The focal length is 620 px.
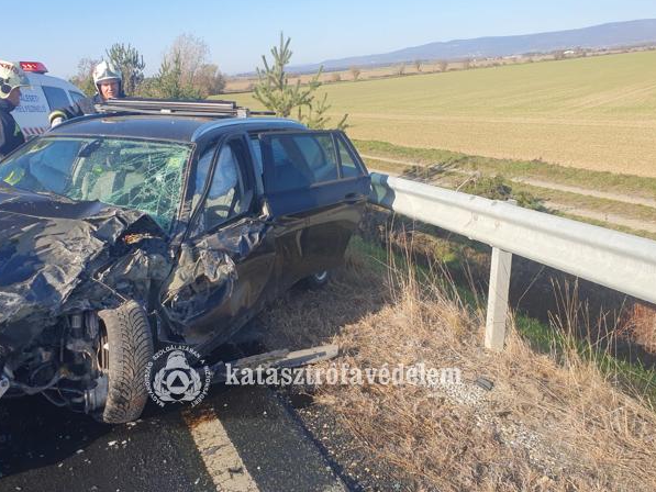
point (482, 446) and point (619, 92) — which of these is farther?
point (619, 92)

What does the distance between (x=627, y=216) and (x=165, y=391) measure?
9547mm

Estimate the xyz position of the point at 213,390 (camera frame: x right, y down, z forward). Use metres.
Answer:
(-0.70, 0.89, 3.81)

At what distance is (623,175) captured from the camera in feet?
47.9

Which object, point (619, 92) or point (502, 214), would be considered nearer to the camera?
point (502, 214)

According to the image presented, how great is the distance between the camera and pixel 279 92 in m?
11.6

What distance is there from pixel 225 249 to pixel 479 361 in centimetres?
182

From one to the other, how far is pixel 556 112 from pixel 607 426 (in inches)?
1321

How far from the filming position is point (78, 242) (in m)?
3.18

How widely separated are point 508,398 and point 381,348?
38.4 inches

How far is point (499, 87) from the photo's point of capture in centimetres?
5410

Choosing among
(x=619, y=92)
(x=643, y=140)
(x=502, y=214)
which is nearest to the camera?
(x=502, y=214)

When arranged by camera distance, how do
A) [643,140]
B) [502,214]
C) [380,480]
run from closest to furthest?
[380,480] → [502,214] → [643,140]

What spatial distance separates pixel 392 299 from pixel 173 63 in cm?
1368

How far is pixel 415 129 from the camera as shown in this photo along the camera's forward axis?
28.9m

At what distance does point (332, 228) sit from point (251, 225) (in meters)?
1.29

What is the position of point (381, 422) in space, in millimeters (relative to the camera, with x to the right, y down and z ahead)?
(294, 969, 3433)

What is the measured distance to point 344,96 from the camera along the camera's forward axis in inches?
2278

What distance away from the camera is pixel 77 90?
998 centimetres

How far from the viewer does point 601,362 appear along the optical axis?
435 centimetres

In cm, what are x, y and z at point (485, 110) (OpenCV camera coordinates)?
(932, -806, 3768)

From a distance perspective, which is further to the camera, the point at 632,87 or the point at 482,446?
the point at 632,87

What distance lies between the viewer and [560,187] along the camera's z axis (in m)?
13.8
